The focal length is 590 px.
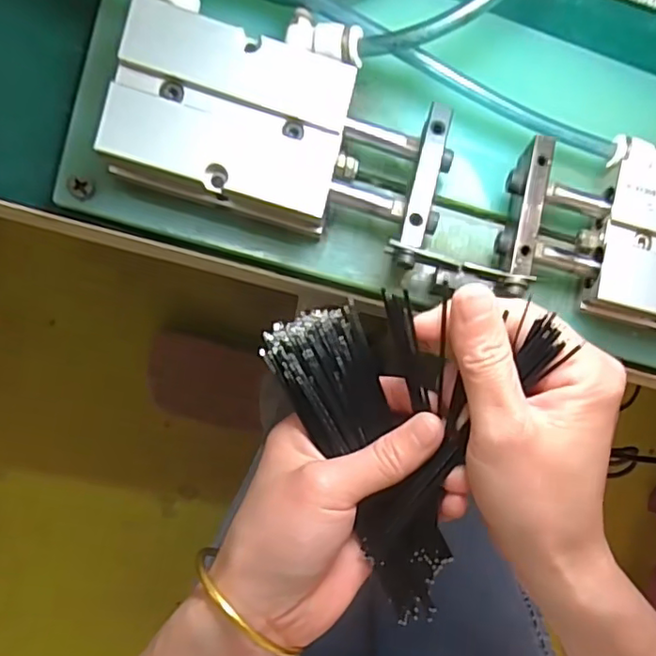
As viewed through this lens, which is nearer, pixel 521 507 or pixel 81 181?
pixel 521 507

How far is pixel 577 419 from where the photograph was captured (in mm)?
191

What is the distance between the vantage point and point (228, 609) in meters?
0.211

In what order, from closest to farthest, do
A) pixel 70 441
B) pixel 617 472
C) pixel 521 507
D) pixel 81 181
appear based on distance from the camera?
pixel 521 507
pixel 81 181
pixel 617 472
pixel 70 441

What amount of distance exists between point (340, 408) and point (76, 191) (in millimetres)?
117

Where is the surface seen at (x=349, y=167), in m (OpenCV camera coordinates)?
(0.010, -0.056, 0.235)

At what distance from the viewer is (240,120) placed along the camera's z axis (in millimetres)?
228

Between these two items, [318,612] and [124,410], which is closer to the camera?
[318,612]

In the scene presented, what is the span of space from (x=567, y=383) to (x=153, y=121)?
0.163 m

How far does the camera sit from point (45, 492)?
965 mm

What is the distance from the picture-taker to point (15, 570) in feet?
3.126

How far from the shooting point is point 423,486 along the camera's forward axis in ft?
0.717

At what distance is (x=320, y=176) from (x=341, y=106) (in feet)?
0.084

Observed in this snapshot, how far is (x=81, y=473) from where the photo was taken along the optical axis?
3.210 feet

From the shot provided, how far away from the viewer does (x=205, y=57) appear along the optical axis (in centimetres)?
23.1

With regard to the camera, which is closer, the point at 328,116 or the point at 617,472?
the point at 328,116

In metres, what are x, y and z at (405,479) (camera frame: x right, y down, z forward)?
(0.030, 0.059, 0.221)

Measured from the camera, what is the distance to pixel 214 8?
248 mm

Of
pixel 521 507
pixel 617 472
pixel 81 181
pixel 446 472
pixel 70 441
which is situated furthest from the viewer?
pixel 70 441

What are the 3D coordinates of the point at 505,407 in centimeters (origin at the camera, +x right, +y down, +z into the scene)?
(6.0, 2.7, 19.0)

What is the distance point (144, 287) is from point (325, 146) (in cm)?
79.6

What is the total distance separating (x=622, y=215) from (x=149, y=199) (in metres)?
0.174

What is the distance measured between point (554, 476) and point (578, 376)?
36mm
